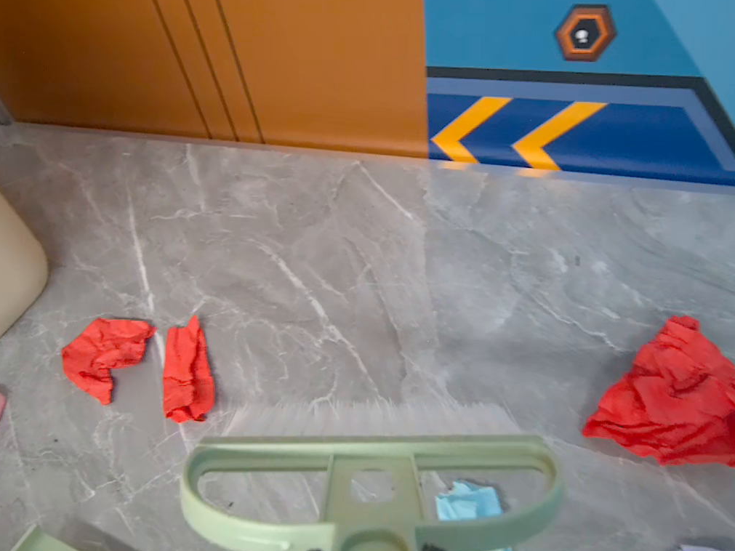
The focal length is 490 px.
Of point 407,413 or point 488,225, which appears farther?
point 488,225

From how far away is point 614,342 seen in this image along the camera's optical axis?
0.35m

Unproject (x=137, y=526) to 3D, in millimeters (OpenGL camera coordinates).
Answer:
(-150, -154, -316)

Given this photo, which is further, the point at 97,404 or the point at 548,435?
the point at 97,404

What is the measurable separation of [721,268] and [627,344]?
0.351 feet

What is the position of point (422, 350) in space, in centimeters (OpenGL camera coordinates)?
(4.2, -5.4, -36.9)

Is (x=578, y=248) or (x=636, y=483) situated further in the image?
(x=578, y=248)

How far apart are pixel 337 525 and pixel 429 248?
35.4 centimetres

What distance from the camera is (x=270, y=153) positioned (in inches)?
21.57

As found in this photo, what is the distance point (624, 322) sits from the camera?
0.36 meters

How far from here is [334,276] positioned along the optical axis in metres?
0.43

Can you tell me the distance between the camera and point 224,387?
0.37 metres

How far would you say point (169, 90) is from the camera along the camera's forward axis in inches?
22.89

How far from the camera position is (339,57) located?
490mm

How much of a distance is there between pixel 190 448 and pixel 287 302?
5.17 inches

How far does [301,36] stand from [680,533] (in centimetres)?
48.0

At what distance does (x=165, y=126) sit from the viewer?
62.7cm

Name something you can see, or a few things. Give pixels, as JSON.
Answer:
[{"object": "brush", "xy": [283, 452]}]
